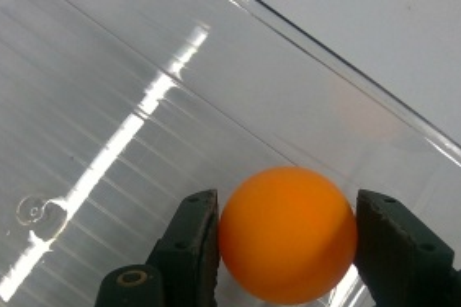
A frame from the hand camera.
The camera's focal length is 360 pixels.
The z-distance from the camera to the orange ball near column 286, row 227 is 3.2 inches.
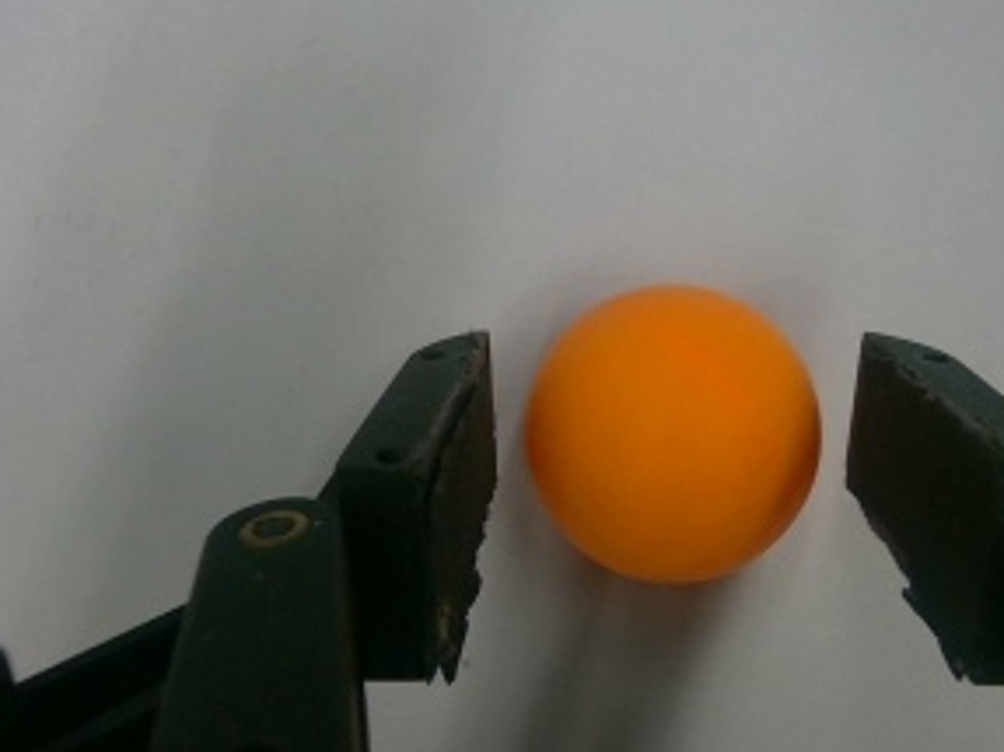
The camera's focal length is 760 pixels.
The z-distance from the camera to the orange ball near column 673, row 410 is 3.0 inches.
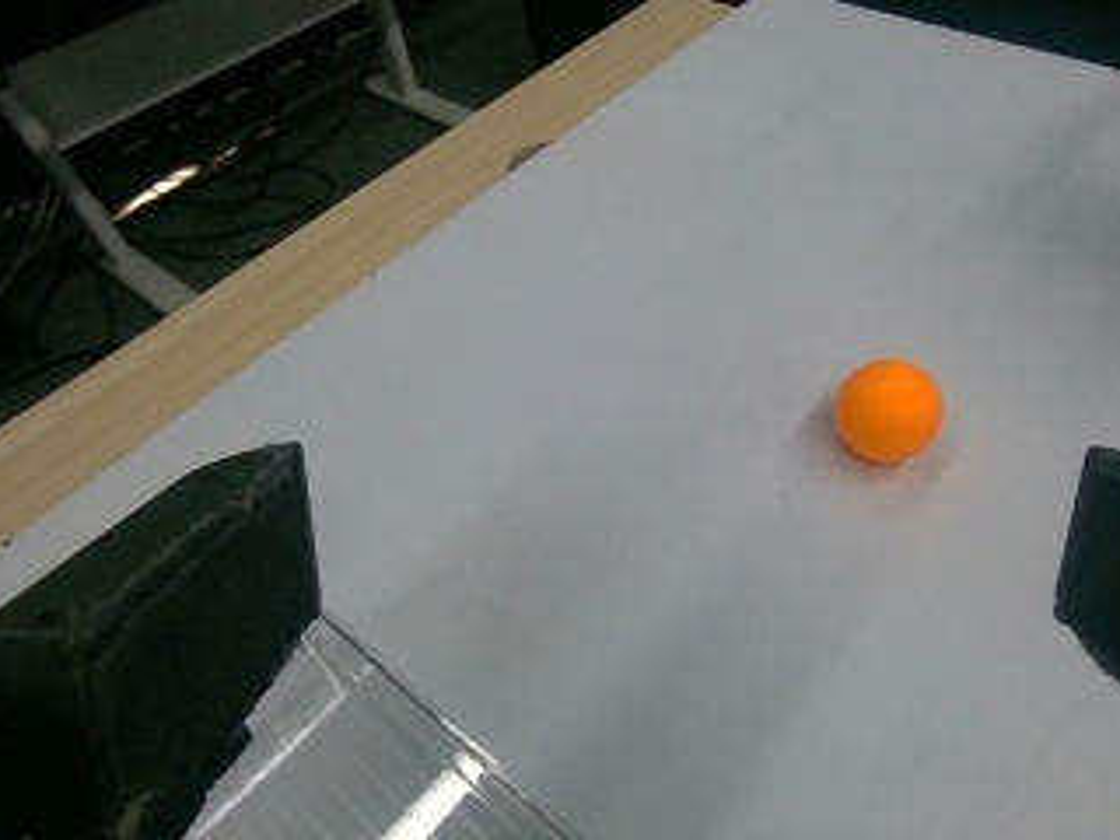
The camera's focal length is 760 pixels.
The z-distance from the camera to the small orange ball near column 890, row 400 is 10.9 inches.
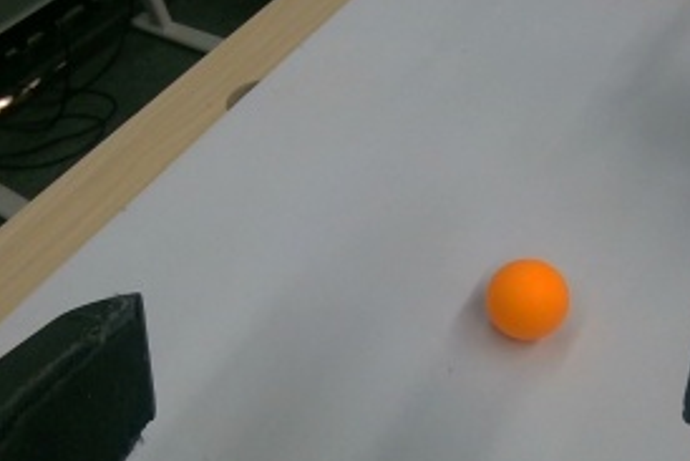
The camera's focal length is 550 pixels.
The z-distance from the camera to the small orange ball near column 527, row 295 is 9.9 inches.
